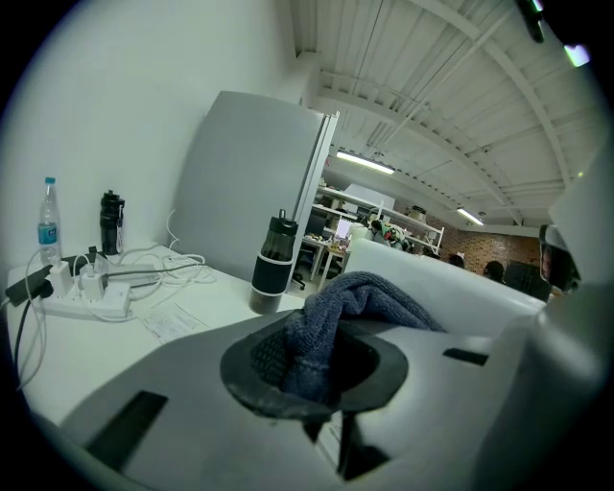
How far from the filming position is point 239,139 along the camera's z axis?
0.473 m

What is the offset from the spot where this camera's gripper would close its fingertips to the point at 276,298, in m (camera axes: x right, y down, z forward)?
(-0.091, 0.099, 0.251)

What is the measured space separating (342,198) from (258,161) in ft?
10.004

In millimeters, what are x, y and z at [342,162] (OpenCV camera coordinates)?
(858, -1941, 3293)

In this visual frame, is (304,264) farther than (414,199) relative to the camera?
No

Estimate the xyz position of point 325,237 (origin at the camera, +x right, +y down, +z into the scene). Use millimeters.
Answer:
(379, -73, 3141)

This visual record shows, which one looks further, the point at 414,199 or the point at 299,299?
the point at 414,199

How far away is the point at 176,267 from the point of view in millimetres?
388

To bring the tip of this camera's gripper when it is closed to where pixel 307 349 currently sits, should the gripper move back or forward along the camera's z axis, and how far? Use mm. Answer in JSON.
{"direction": "back", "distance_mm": 32}

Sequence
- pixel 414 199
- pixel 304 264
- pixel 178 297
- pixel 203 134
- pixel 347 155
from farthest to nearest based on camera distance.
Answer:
pixel 414 199 → pixel 347 155 → pixel 304 264 → pixel 203 134 → pixel 178 297

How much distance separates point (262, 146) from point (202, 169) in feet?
0.844

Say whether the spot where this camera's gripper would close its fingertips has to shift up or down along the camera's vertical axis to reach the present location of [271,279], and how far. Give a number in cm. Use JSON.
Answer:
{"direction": "down", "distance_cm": 4.1}

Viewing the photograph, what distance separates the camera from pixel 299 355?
0.259ft

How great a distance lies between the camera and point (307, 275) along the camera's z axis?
2.859m

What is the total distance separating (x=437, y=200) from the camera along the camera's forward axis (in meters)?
3.131

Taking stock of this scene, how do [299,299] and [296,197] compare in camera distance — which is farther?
[296,197]

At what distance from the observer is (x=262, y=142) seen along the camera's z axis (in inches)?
19.24

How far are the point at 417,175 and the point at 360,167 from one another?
1449 millimetres

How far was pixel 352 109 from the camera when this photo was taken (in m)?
1.584

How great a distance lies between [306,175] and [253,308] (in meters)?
0.492

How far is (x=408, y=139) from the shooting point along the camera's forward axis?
190.5cm

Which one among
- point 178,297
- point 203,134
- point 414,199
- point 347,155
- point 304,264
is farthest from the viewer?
point 414,199

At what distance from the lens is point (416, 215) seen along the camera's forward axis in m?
3.049

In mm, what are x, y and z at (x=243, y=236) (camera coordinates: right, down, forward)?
(-254, -17, 538)

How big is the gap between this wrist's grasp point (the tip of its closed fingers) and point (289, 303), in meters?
0.379

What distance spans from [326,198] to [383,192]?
58.86 inches

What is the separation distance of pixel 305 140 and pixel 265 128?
17.0 cm
